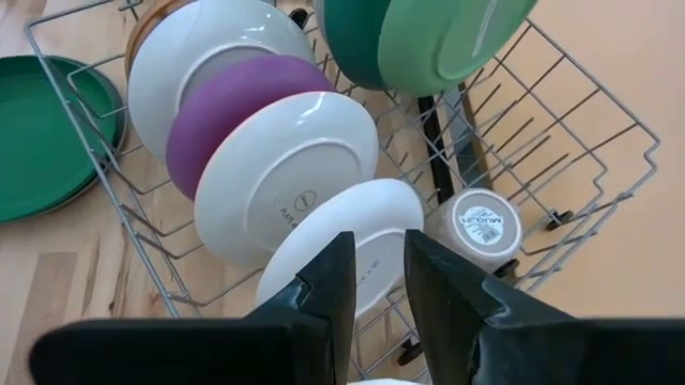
L/R of the white plate at (x=298, y=153) w.r.t. gripper = left
depth of the white plate at (x=298, y=153) = 306 mm
